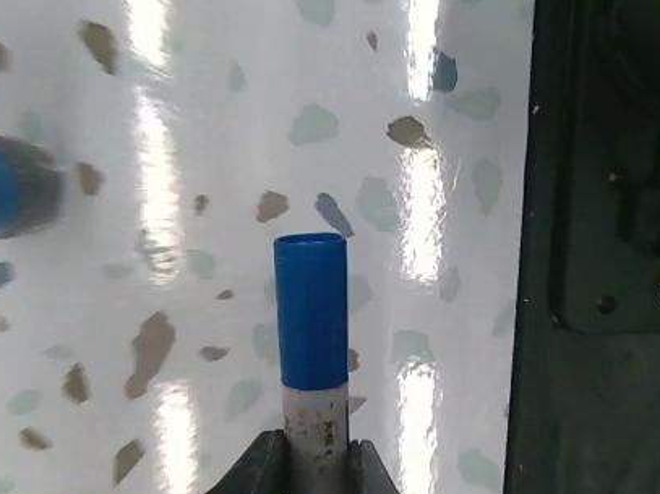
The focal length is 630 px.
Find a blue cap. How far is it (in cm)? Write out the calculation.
Pixel: (307, 258)
Opposite edges: (310, 233), (312, 389)
Apparent size = √((312 - 310)² + (389 - 233)²) = 156 px
Physical size ≈ 3.1 cm
Depth = focal length · physical size / apparent size = 630 · 3.1 / 156 = 12.5 cm
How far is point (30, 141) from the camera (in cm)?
18.8
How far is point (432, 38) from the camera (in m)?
0.191
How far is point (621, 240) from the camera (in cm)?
20.1
